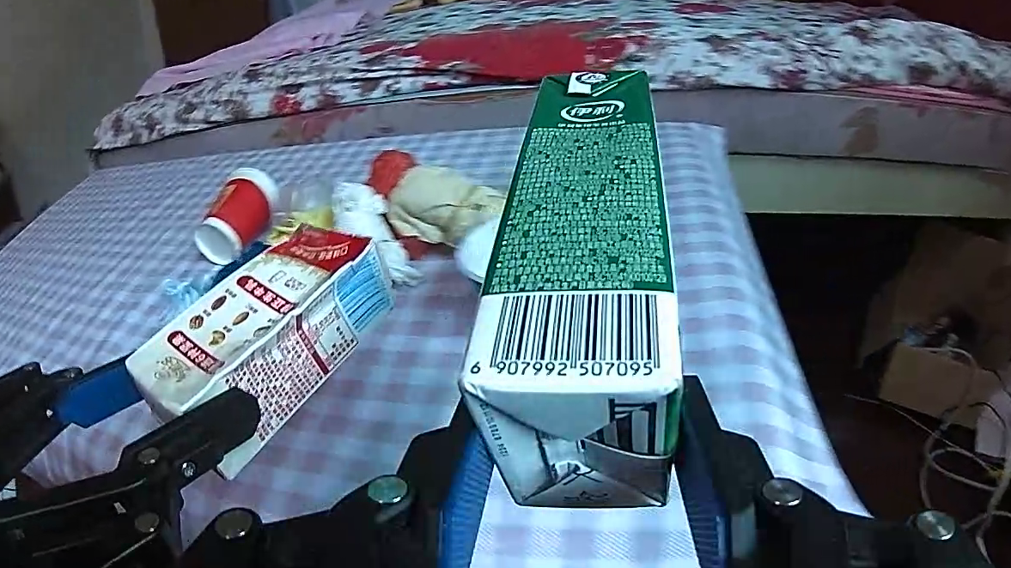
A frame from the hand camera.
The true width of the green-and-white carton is 1.4 inches.
